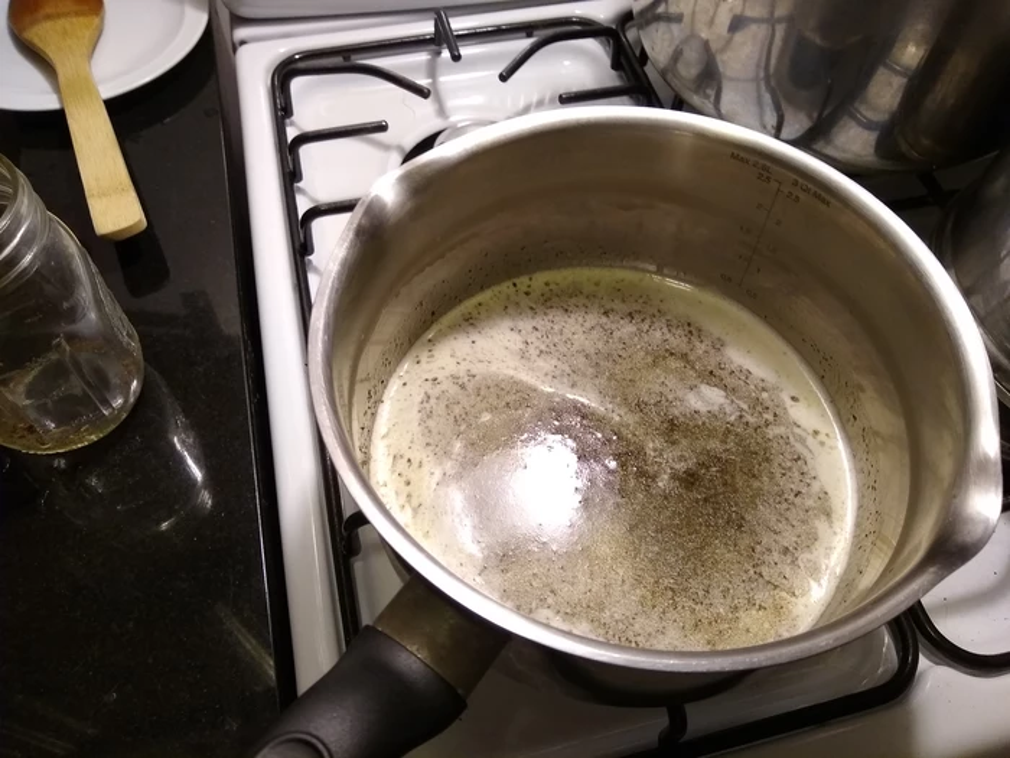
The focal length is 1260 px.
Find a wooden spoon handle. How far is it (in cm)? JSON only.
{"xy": [98, 153], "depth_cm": 50.1}
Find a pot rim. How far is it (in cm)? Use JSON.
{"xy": [840, 631], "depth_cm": 36.2}
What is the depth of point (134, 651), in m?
0.42
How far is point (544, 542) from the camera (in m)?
0.49
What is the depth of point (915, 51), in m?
0.47
